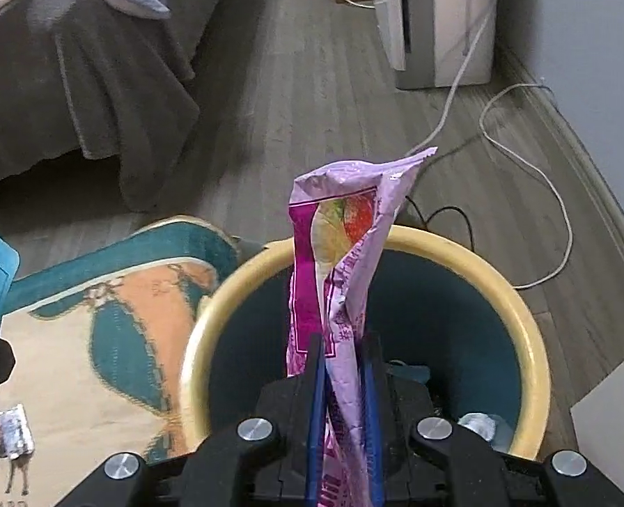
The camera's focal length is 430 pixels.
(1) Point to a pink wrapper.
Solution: <343, 291>
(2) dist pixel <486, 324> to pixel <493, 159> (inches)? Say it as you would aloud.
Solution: Twenty-one inches.
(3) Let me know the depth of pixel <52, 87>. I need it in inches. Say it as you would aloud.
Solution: Twenty-five inches.
